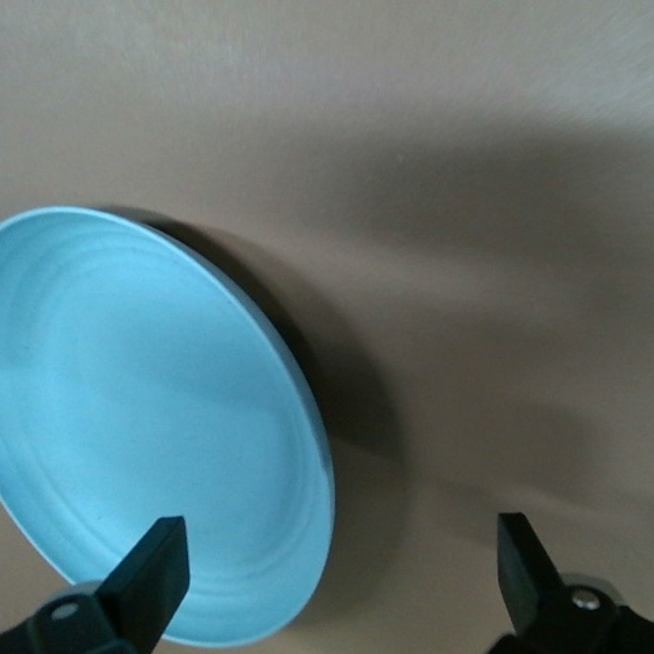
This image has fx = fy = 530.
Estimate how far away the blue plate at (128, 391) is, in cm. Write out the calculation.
Actual span ≈ 19.7 cm
Edge pixels: (2, 225), (286, 623)
Span in the image = √((286 − 2)² + (623 − 225)²) = 489 px
Distance = focal length × actual span / span in the image = 530 × 19.7 / 489 = 21.4 cm
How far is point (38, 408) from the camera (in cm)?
25.7
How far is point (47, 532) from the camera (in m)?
0.268
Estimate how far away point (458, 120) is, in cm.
15.5
